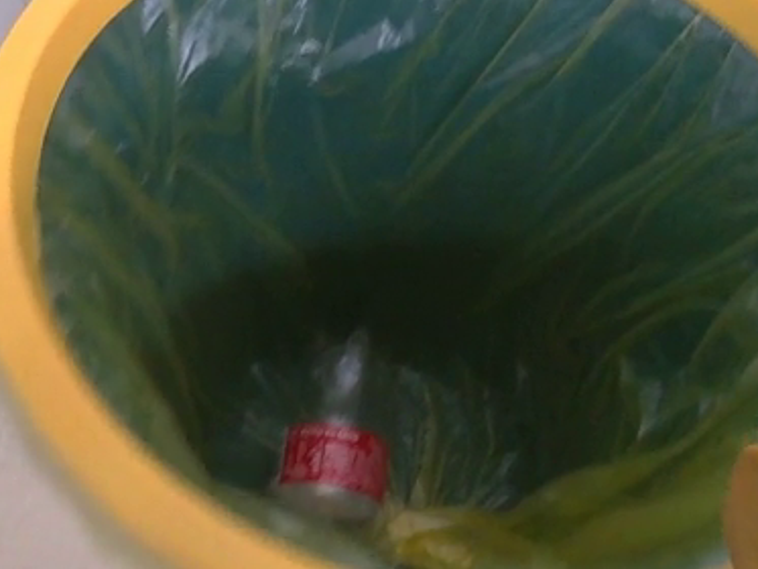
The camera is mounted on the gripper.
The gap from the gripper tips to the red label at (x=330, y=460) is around three hundred twenty-six millimetres.
